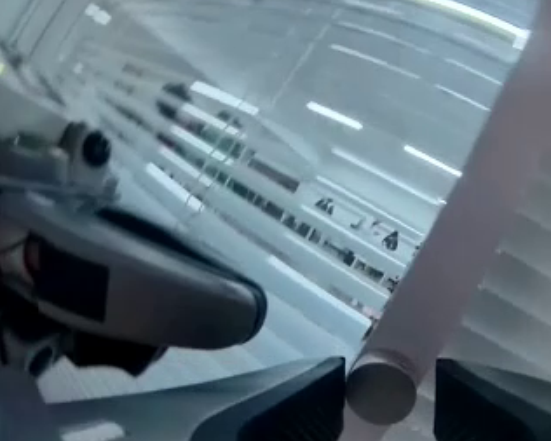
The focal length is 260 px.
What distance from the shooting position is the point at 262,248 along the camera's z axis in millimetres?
177

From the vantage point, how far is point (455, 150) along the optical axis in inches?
4.78

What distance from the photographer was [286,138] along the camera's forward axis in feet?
0.583

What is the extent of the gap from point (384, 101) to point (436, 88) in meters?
0.034

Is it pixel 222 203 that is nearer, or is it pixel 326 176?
pixel 326 176

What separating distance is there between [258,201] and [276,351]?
9.7cm

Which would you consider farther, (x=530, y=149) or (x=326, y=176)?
(x=326, y=176)

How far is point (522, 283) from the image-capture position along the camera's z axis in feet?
0.292

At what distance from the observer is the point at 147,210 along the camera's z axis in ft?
0.766

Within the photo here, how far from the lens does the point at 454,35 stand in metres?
0.127

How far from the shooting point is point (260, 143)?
0.615 feet

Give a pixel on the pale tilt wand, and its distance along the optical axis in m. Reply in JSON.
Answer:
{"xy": [466, 208], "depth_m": 0.093}

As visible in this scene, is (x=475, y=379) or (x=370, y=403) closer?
(x=475, y=379)

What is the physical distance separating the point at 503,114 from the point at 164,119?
0.259 metres

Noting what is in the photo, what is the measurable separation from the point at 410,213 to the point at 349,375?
0.091 m

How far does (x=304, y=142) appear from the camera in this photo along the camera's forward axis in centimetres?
17.1

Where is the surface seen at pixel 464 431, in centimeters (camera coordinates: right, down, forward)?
(5.1, 6.7, 5.3)

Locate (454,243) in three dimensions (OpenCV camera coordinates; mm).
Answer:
(75, 10, 94)
